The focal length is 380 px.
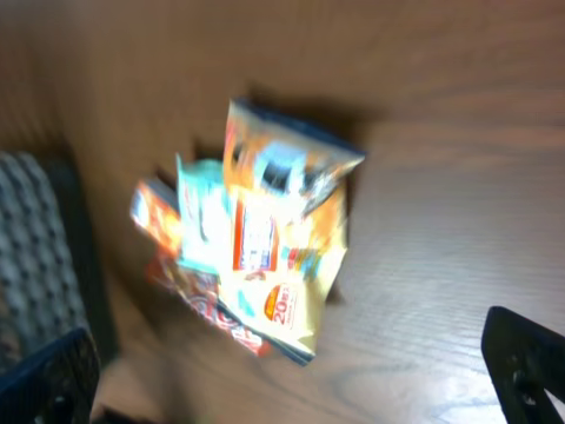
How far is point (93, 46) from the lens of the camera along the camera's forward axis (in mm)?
449

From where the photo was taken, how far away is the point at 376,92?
0.303 m

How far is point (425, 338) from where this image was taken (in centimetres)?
33.2

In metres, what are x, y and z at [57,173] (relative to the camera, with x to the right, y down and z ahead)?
(-0.298, -0.051, 0.497)

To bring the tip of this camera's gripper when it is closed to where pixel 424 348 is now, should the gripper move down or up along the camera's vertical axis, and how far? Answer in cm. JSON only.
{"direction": "down", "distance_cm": 8.4}

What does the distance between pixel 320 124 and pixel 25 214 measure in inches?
14.47

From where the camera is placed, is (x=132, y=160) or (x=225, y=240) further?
(x=132, y=160)

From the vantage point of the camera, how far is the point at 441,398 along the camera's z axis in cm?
33.8

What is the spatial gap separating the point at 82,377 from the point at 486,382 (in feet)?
1.075

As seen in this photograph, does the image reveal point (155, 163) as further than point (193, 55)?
Yes

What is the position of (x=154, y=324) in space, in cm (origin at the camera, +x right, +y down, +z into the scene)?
(-17.5, 15.4, 51.9)

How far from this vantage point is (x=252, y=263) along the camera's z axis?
1.158 ft

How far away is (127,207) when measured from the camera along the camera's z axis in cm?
48.9

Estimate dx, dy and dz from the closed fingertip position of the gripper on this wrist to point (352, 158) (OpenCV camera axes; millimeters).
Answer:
(52, -73, 182)

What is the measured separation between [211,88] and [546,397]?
1.187 ft

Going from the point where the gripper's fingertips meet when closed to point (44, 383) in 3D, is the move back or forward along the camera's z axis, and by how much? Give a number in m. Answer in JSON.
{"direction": "back", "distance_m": 0.020}

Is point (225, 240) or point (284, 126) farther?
point (225, 240)

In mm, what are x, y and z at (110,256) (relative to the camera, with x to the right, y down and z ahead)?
(-243, 62, 533)

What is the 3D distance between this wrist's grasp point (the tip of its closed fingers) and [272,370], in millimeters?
366

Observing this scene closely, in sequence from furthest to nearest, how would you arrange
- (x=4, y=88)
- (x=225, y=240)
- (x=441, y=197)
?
(x=4, y=88) → (x=225, y=240) → (x=441, y=197)

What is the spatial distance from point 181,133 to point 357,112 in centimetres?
19.7

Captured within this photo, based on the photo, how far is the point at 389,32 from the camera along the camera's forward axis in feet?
0.942

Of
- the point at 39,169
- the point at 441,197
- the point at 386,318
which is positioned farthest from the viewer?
the point at 39,169

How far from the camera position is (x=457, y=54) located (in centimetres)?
26.9

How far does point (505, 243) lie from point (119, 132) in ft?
1.387

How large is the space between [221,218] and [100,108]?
236 millimetres

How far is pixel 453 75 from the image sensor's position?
0.273 m
